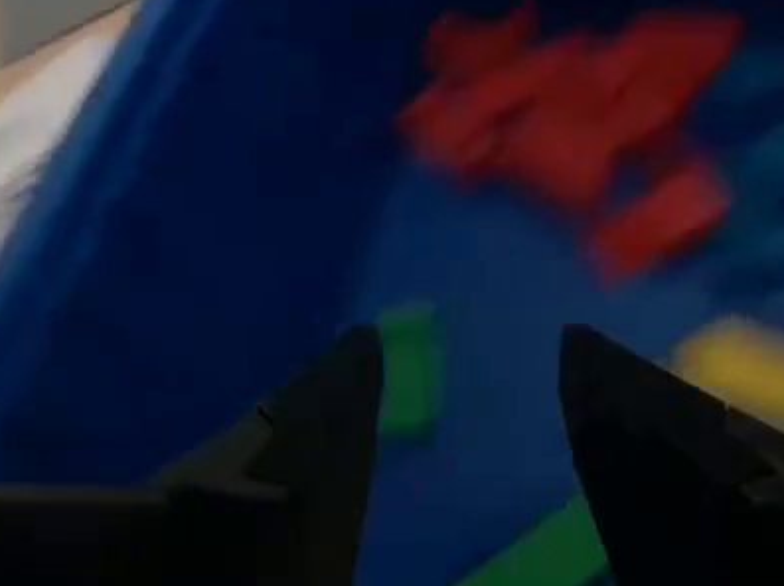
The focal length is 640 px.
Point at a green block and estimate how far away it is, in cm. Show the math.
Location: (407, 324)
Edges: (409, 304), (409, 435)
Span in the image = 435 - 304 = 131 px
Physical span ≈ 7.2 cm
Depth = focal length × physical span / span in the image = 640 × 7.2 / 131 = 35.2 cm
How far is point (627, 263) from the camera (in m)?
0.349
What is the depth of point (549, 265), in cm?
36.1
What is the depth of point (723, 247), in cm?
34.0
